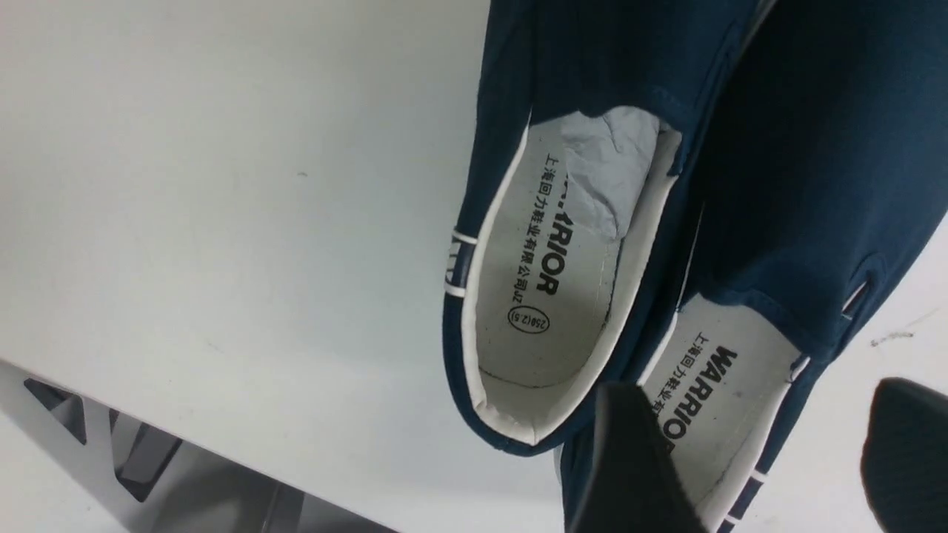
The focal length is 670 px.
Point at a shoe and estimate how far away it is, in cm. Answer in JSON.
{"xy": [820, 176], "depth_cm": 19.1}
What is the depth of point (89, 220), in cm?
29.8
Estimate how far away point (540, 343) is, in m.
0.251
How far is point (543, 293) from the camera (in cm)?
25.0
